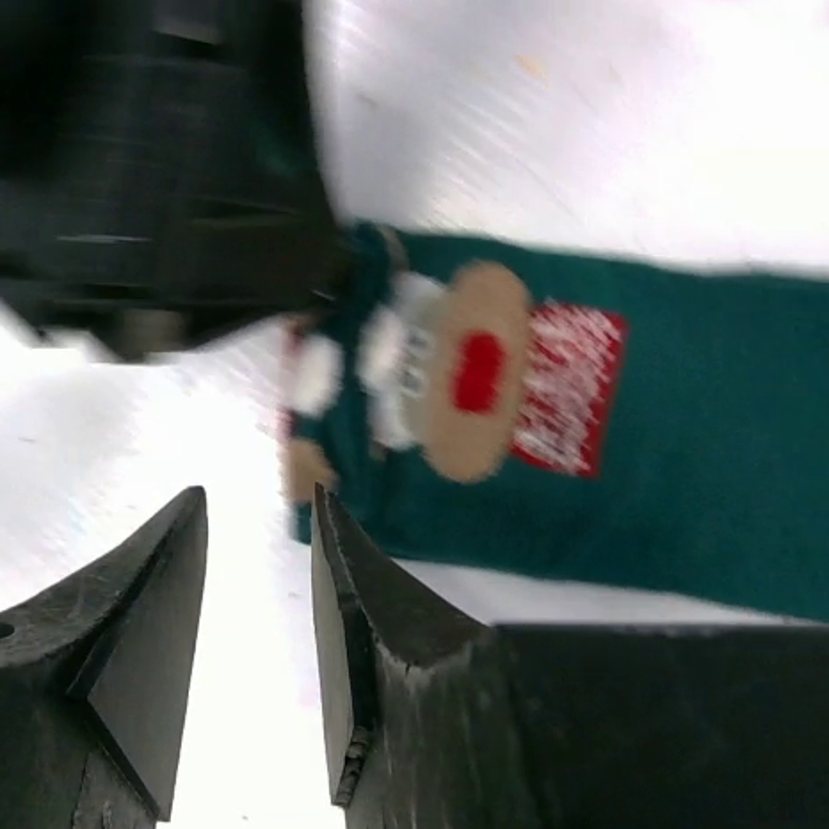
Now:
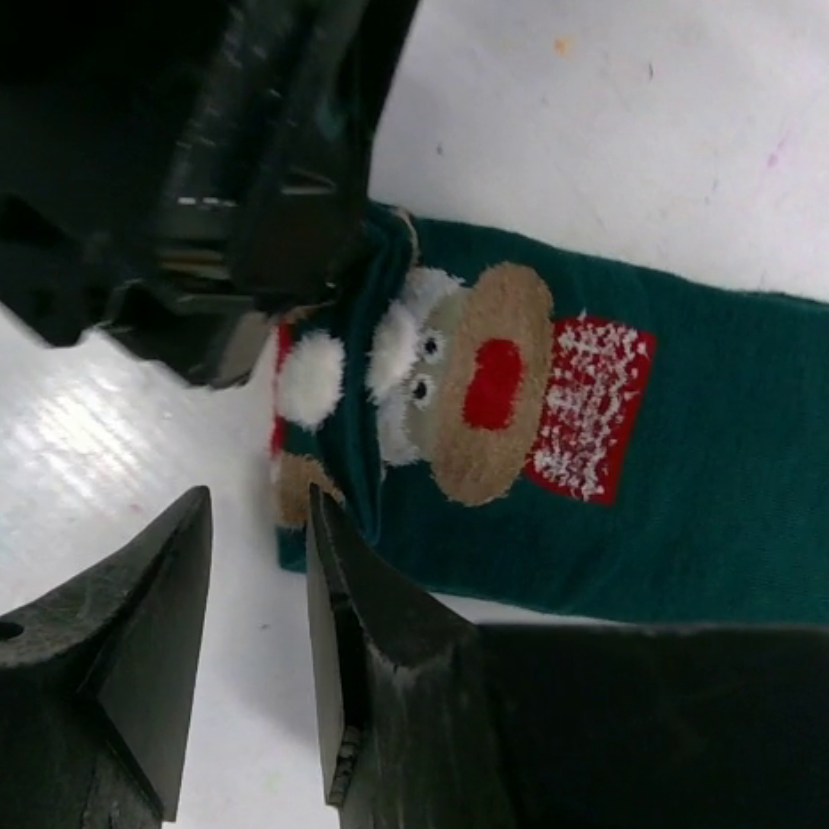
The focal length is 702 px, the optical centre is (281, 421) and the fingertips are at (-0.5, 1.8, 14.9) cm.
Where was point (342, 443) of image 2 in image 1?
[334, 426]
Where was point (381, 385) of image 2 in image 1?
[372, 378]
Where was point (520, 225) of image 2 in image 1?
[500, 228]
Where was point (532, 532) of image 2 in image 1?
[522, 505]
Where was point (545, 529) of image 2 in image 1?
[533, 501]
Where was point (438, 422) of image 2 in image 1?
[430, 409]
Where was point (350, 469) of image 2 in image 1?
[342, 448]
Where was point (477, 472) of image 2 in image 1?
[468, 452]
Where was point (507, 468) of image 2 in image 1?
[496, 448]
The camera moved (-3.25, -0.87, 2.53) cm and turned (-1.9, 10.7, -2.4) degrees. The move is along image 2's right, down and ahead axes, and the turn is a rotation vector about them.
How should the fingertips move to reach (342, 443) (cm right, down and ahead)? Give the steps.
Match in image 1: (334, 426)
Lens distortion: small
Without the rotation = (334, 426) rotated by (1.9, -10.7, 2.4) degrees = (203, 402)
Shift in x = 203 - 342 = -139 px
Pixels from centre = 203 - 281 = -78 px
Depth = (focal length * move right - pixels from centre * move ahead) / shift = (702 * (-3.25) - (-78) * 2.53) / (-139) = (-2281.5 - (-197.34)) / (-139) = -2084.16 / (-139) = 15.0 cm
Right of the camera = (x - centre x) * depth / focal length = (342 - 281) * 15.0 / 702 = 1.3 cm
Down from the camera = (y - centre y) * depth / focal length = (443 - 421) * 15.0 / 702 = 0.5 cm
From the fingertips = (right, down, depth) - fingertips = (1.3, 0.5, 15.0) - (-0.5, 1.8, 14.9) = (1.8, -1.3, 0.1) cm
Would the fingertips close on that exact spot? maybe
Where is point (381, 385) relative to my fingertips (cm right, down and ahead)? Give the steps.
Match in image 1: (372, 378)
Lens distortion: small
Without the rotation = (372, 378) rotated by (1.9, -10.7, 2.4) degrees = (243, 356)
Shift in x = 243 - 381 = -138 px
Pixels from centre = 243 - 281 = -38 px
Depth = (focal length * move right - pixels from centre * move ahead) / shift = (702 * (-3.25) - (-38) * 2.53) / (-138) = (-2281.5 - (-96.14)) / (-138) = -2185.36 / (-138) = 15.8 cm
Right of the camera = (x - centre x) * depth / focal length = (381 - 281) * 15.8 / 702 = 2.3 cm
Down from the camera = (y - centre y) * depth / focal length = (385 - 421) * 15.8 / 702 = -0.8 cm
From the fingertips = (right, down, depth) - fingertips = (2.3, -0.8, 15.8) - (-0.5, 1.8, 14.9) = (2.8, -2.6, 0.9) cm
Would the fingertips close on that exact spot? no
